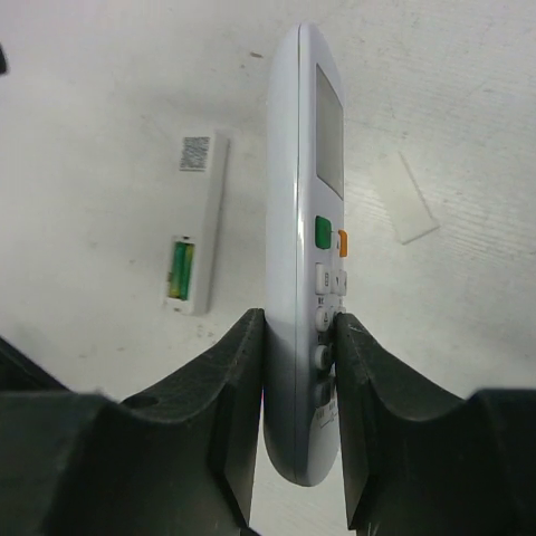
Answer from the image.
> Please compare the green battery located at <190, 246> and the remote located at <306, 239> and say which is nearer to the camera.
The remote.
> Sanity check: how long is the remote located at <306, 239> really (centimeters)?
13.5 cm.
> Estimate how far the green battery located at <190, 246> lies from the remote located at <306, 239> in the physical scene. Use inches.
9.5 in.
